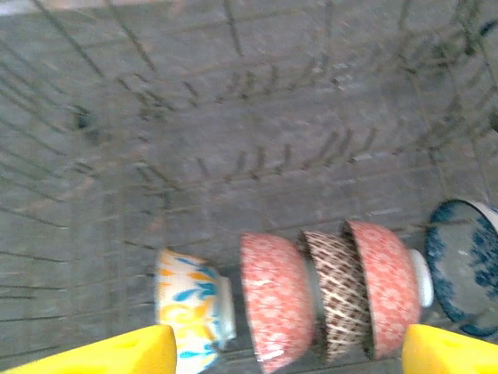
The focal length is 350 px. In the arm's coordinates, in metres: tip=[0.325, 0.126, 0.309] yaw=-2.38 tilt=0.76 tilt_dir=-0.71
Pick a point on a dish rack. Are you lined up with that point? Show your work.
Dish rack: at (267, 134)
Spot straight below the gripper: (311, 326)
Offset right in the picture ~ -0.055 m
Offset up in the picture ~ 0.228 m
Picture right, in the arm's axes = (cos(yaw), sin(yaw)) = (cos(-2.38), sin(-2.38)) = (-0.724, -0.690)
Picture up, in the arm's axes = (-sin(yaw), cos(yaw)) = (0.690, -0.724)
Move = offset right * picture right + offset up * picture up = -0.055 * (-0.724, -0.690) + 0.228 * (0.690, -0.724) = (0.197, -0.127) m
Goal = tip + move = (0.325, 0.126) + (0.197, -0.127) = (0.522, -0.001) m
Length of the move = sqrt(0.197**2 + (-0.127)**2) = 0.234 m
Lined up (within 0.02 m)? 0.234 >= 0.02, so no
